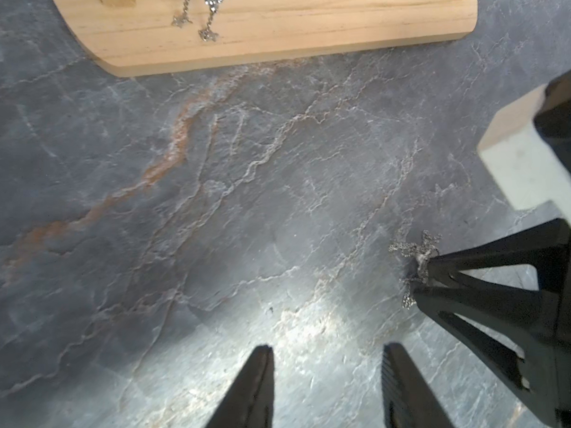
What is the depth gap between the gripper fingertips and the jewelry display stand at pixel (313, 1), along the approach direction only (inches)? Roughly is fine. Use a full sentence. The fingertips would draw level with the jewelry display stand at pixel (313, 1) after a forward move of 5 in.
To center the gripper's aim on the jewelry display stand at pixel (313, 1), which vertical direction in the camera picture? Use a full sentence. The gripper, to aim squarely at the jewelry display stand at pixel (313, 1), must move in the image up.
